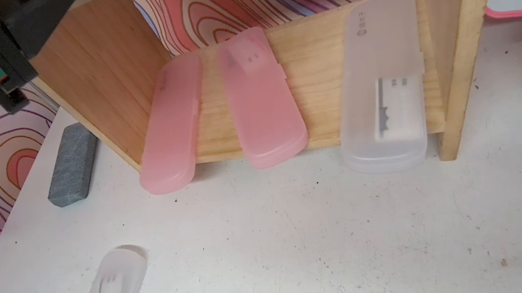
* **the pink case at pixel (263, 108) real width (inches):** 3.0
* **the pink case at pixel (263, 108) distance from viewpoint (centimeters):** 39.0
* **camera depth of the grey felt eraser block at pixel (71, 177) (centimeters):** 58.6
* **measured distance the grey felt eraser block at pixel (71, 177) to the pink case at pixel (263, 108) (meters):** 0.391
